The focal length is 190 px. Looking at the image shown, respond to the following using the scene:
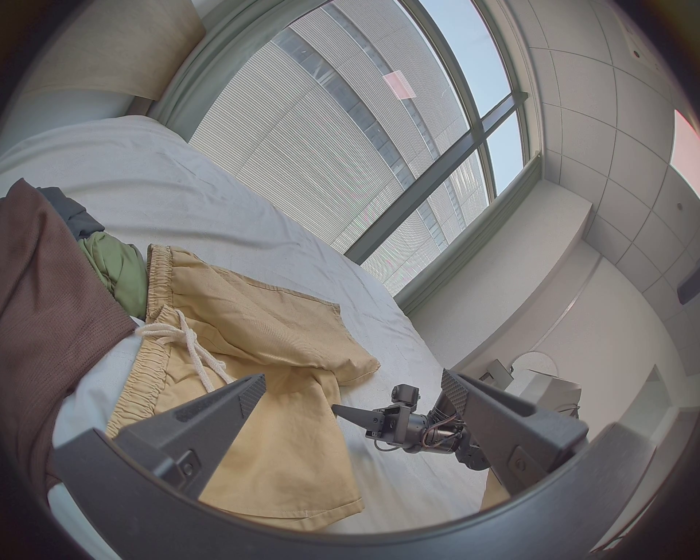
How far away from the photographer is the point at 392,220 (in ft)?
4.54

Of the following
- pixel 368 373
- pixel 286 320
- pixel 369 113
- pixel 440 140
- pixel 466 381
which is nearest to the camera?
pixel 466 381

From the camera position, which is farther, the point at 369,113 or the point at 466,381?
the point at 369,113

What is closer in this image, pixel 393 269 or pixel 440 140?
pixel 440 140

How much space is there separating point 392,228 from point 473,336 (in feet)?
4.60

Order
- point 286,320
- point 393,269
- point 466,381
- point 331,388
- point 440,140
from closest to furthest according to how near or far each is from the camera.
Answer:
1. point 466,381
2. point 331,388
3. point 286,320
4. point 440,140
5. point 393,269

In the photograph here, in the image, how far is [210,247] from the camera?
0.33 meters

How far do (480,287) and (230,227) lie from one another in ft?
7.23

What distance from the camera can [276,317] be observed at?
1.076ft

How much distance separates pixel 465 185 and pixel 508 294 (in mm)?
1191

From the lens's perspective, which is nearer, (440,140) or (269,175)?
(269,175)

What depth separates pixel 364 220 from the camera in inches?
56.36

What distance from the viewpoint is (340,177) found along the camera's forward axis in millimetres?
1141

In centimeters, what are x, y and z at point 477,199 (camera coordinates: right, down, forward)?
(140.6, -88.7, 171.3)

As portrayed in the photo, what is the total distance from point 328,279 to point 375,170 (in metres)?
0.95

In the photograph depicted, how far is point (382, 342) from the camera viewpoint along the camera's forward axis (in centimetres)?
65.4

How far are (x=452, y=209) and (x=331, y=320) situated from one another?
1767 millimetres

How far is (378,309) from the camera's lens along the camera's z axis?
94.0cm

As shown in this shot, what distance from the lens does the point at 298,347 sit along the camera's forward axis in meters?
0.24

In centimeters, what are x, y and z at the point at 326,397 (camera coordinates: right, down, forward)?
(-3.2, 17.1, 24.9)

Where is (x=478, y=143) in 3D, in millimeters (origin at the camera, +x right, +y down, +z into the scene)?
(1090, -1150, 1158)

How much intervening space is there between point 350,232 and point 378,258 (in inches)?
14.38

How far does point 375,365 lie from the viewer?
0.44 m
